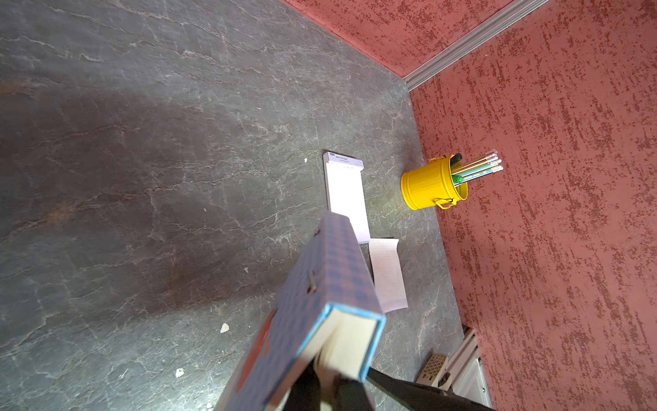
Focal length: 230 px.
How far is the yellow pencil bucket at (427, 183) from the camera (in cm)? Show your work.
Physical size ≈ 11.3 cm
Edge pixels: (405, 201), (451, 177)
Size in the image = √((451 - 405)² + (201 - 177)²) = 52 px
Distance from the camera = focal length · physical size / size in the image = 230 · 11.3 / 52 = 50.0 cm
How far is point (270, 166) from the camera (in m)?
0.327
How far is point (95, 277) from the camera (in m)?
0.191
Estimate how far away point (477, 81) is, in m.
0.638
